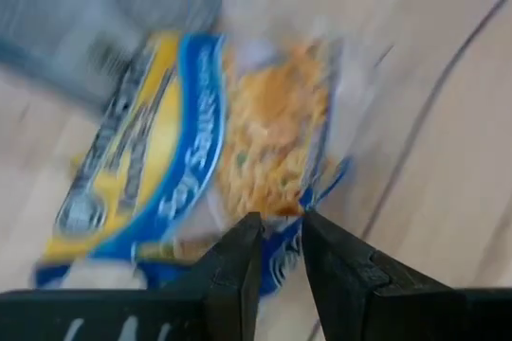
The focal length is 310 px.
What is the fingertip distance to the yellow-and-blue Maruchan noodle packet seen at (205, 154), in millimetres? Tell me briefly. Measured from the fingertips, the yellow-and-blue Maruchan noodle packet seen at (205, 154) is 39mm away.
